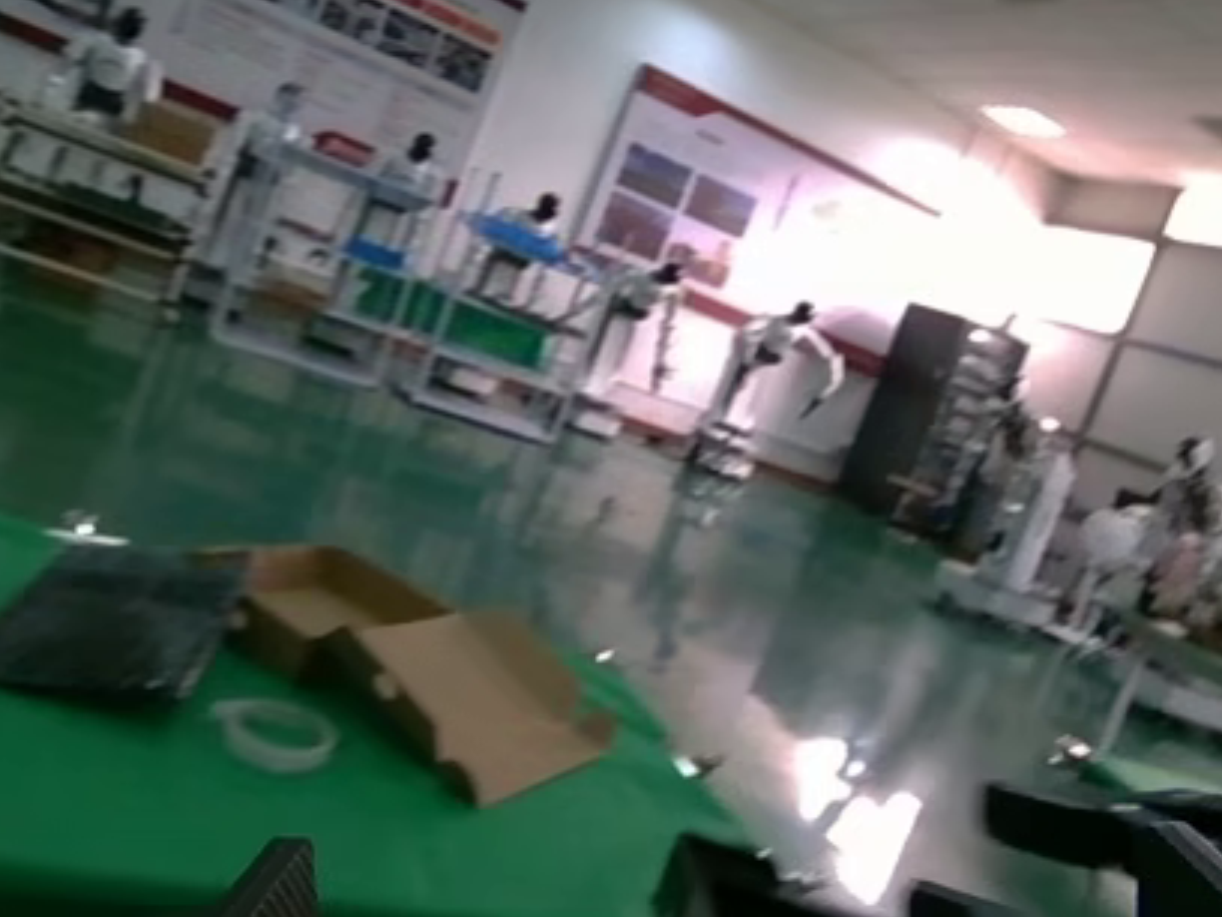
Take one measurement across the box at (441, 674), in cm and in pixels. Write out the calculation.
True size: about 40.8 cm
Endpoints: (255, 552), (580, 766)
Size in the image = sqrt((580 - 255)^2 + (766 - 552)^2) = 389 px
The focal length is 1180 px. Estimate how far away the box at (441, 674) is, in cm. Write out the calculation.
Distance = focal length * true size / size in the image = 1180 * 40.8 / 389 = 123.8 cm
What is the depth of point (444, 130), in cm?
823.6
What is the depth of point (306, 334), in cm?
723.8
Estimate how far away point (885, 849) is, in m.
3.399
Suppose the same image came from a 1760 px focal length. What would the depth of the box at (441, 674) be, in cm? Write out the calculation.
Distance = focal length * true size / size in the image = 1760 * 40.8 / 389 = 184.6 cm
